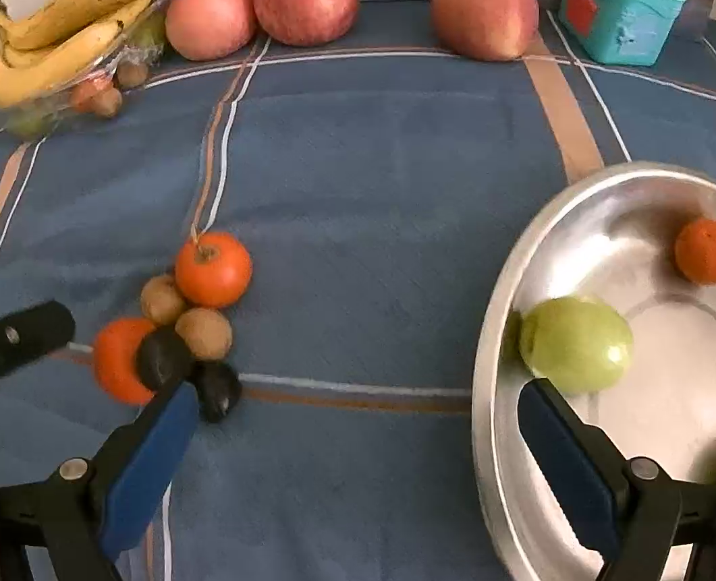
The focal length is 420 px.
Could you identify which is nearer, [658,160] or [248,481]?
[248,481]

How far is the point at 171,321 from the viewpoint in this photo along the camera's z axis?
0.181m

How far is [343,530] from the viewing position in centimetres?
14.9

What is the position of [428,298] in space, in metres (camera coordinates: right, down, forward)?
(0.031, 0.004, 0.183)

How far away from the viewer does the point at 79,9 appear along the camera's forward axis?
209 mm

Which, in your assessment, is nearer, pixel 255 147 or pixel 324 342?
pixel 324 342

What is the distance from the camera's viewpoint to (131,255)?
8.21 inches

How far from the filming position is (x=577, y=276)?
176 millimetres

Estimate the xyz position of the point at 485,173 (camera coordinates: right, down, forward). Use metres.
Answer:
(0.066, -0.060, 0.200)

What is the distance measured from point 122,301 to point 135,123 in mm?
144

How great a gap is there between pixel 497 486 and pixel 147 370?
136mm

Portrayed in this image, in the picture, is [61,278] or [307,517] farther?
[61,278]

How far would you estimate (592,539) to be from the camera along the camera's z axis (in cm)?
6.4

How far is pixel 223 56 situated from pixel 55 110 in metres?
0.154

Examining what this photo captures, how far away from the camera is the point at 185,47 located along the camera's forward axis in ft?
0.844

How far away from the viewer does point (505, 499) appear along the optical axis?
121 mm

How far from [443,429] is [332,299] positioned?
7.6cm

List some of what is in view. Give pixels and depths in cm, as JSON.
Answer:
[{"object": "green apple", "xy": [576, 344], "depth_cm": 13.7}, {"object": "blue checked cloth", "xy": [357, 182], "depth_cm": 20.7}, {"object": "steel bowl", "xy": [499, 478], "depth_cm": 12.4}]
